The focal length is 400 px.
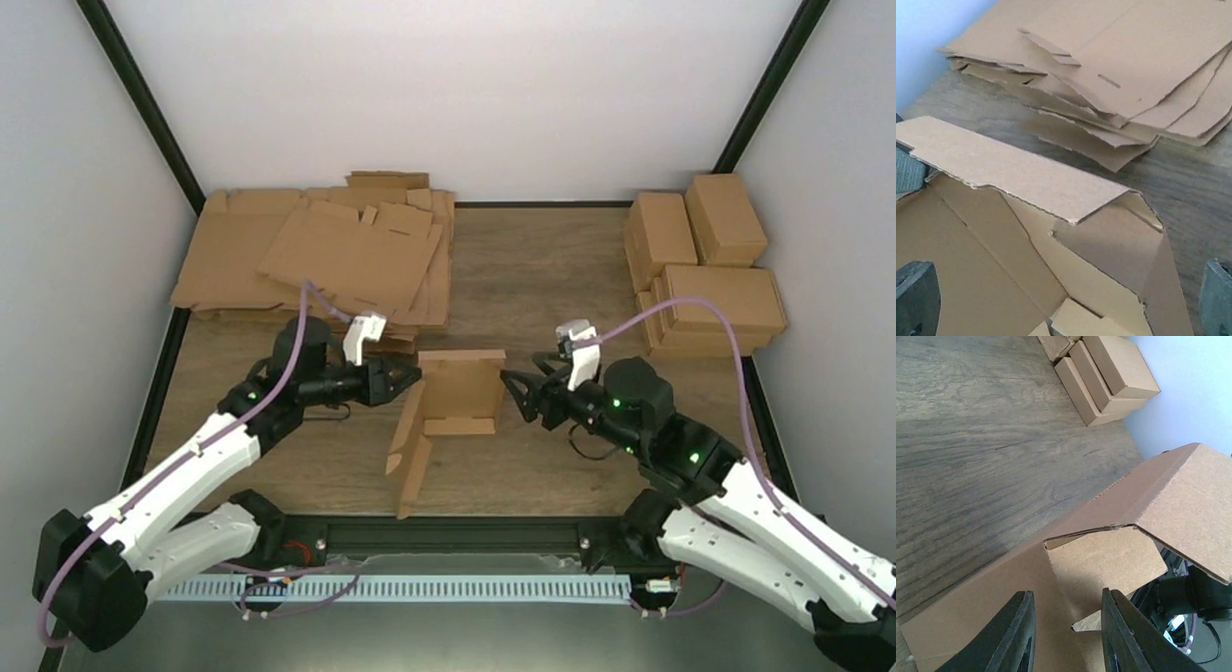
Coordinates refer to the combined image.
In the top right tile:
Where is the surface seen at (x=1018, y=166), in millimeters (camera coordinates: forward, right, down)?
(148, -17, -1)

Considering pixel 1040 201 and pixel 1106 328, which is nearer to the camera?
pixel 1040 201

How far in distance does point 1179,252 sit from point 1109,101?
216 millimetres

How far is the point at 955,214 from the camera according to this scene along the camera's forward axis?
0.247 meters

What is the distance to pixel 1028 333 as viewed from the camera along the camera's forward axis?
36.0cm

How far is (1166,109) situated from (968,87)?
0.372 metres

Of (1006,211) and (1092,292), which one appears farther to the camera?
(1092,292)

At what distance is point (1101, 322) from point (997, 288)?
0.102 metres

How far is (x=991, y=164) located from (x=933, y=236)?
0.111 meters

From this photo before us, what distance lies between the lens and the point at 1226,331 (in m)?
0.085

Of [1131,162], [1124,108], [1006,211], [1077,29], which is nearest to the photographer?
[1006,211]

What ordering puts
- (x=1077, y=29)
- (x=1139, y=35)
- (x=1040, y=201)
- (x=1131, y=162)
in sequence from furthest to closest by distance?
(x=1077, y=29)
(x=1139, y=35)
(x=1131, y=162)
(x=1040, y=201)

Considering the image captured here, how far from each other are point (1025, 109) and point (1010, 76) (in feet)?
0.254

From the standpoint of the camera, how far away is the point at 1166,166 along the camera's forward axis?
16.54 inches

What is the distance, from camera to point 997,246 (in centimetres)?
28.4

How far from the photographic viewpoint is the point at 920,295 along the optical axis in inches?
3.49

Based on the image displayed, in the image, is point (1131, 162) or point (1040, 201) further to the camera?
point (1131, 162)

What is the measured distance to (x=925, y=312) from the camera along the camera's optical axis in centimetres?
9.2

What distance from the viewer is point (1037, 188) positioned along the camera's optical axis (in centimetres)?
13.0

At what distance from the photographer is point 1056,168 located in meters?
0.145

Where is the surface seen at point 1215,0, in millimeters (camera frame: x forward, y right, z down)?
(536, 211, -233)

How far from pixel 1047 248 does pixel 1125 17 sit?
0.429 m

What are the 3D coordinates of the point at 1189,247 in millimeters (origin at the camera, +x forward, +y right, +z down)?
(358, 112, 71)
